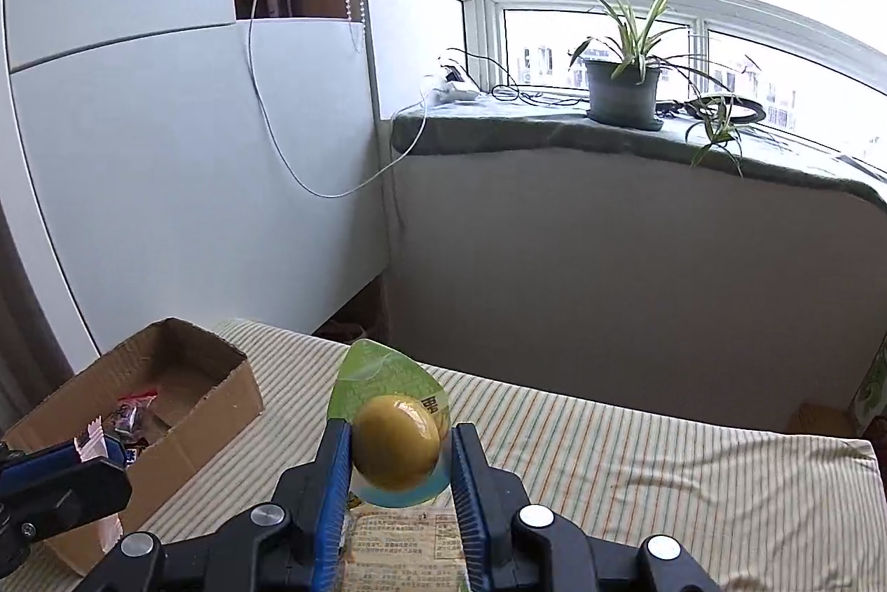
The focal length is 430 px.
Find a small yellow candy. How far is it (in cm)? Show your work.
Location: (394, 439)
Edge pixels: (395, 395), (395, 491)
Apparent size = 491 - 395 = 96 px
Actual size ≈ 2.7 cm
Depth = focal length × actual size / apparent size = 430 × 2.7 / 96 = 12.1 cm
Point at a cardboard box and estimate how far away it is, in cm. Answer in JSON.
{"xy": [165, 360], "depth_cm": 45.7}
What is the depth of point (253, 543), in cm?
6.7
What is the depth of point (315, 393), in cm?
42.1
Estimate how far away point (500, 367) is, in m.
0.907
